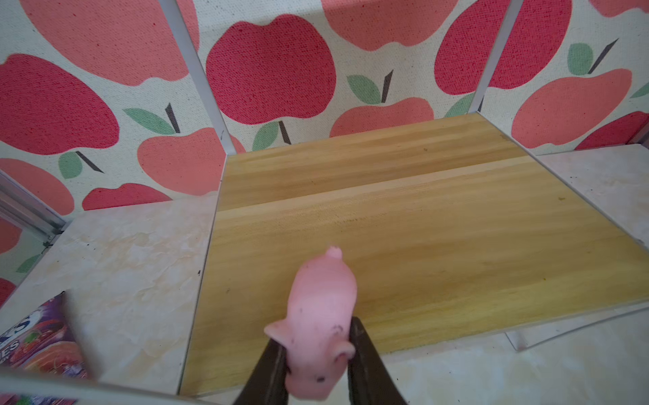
1. Is the shelf at (438, 245) less than 4 in out from the lens?
A: No B: Yes
A: No
2. What is the distance between the camera and the spot at pixel (586, 134)?
A: 17.7 in B: 26.2 in
A: 17.7 in
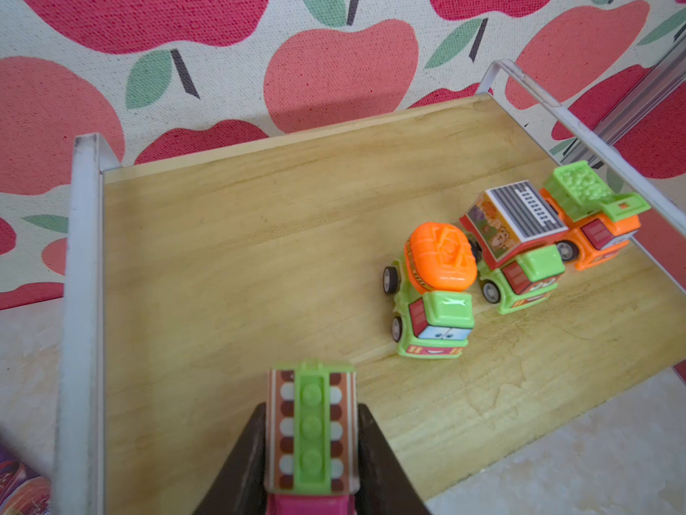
3. Is the box at (511, 241) less than 4 in out from the lens?
A: Yes B: No
B: No
4. What is the distance between the camera and the orange drum at (431, 284)?
A: 11.6 in B: 7.4 in C: 3.0 in D: 4.8 in
D: 4.8 in
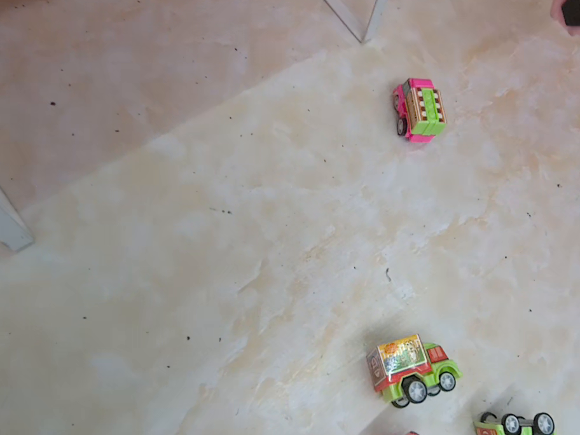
5. Is the green truck at (411, 369) less than 7 in out from the lens?
A: No B: Yes
A: No
6. What is the distance between the camera and the spot at pixel (23, 135)?
A: 20.7 in B: 12.2 in
B: 12.2 in
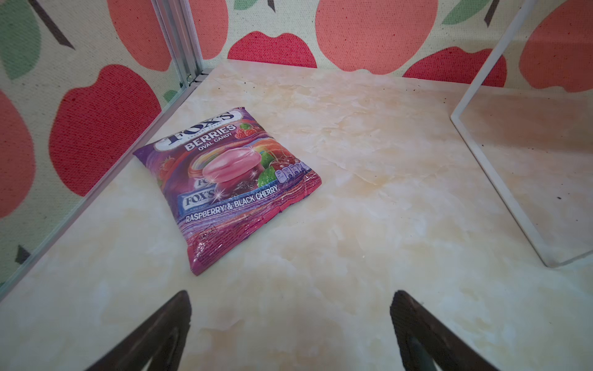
7. Is the purple candy bag at (229, 179) less than 5 in out from the lens?
A: Yes B: No
B: No
8. What is the distance between the camera and the spot at pixel (455, 231)?
A: 16.4 in B: 7.4 in C: 24.5 in D: 11.0 in
B: 7.4 in
